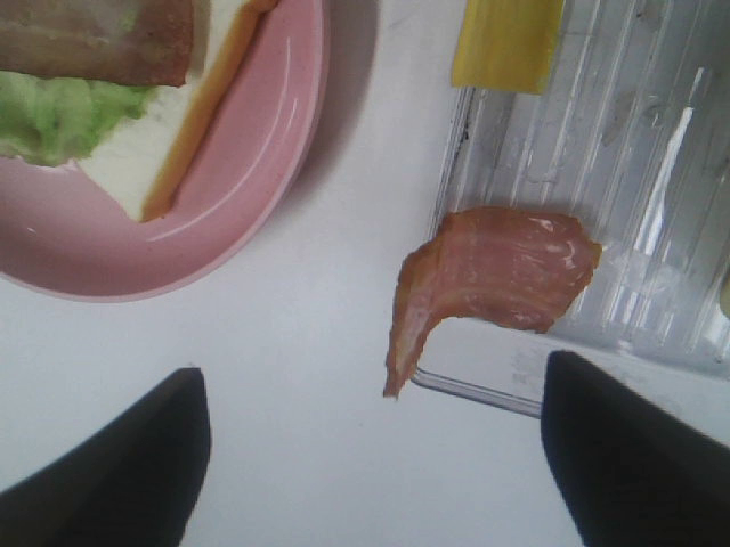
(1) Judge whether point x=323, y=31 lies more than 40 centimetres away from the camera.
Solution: no
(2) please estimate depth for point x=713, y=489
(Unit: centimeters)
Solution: 7.0
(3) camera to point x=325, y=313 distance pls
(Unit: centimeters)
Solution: 25.2
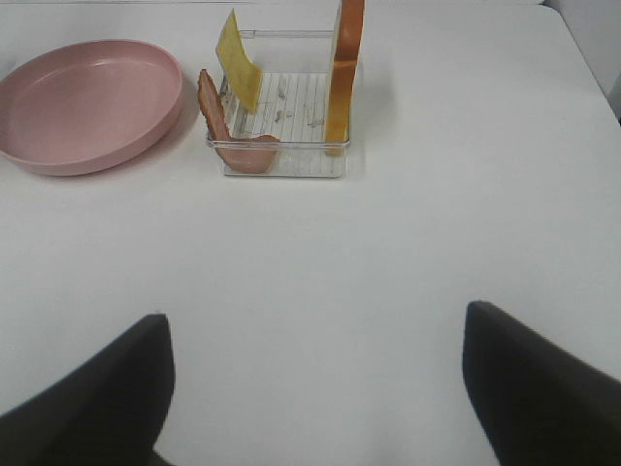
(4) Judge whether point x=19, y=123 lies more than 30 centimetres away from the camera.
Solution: yes
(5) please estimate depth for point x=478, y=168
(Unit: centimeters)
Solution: 47.1
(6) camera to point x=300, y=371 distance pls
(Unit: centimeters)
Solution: 34.8
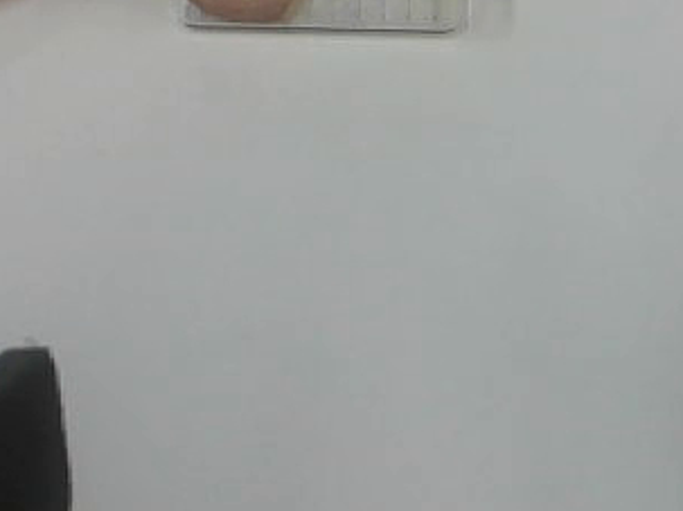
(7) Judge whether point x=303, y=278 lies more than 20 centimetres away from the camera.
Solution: yes
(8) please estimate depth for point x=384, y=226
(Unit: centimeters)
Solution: 41.0
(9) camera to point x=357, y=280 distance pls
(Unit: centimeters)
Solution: 39.8
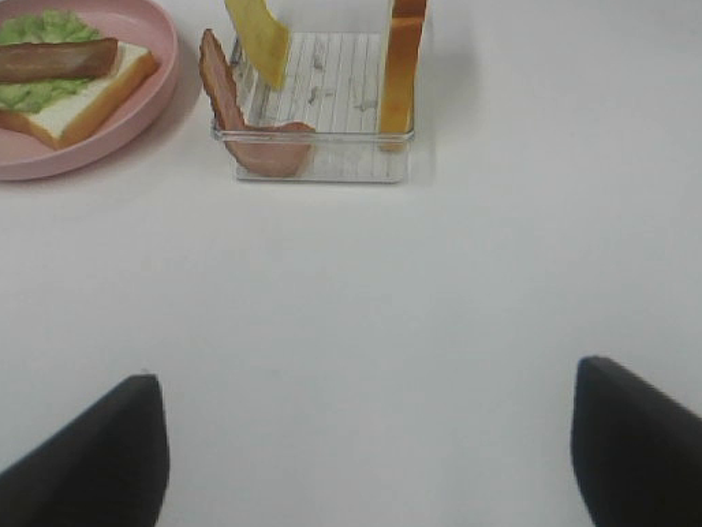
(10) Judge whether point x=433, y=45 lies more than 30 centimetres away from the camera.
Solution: yes
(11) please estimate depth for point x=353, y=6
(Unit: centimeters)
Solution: 55.2
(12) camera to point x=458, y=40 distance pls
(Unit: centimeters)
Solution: 55.7
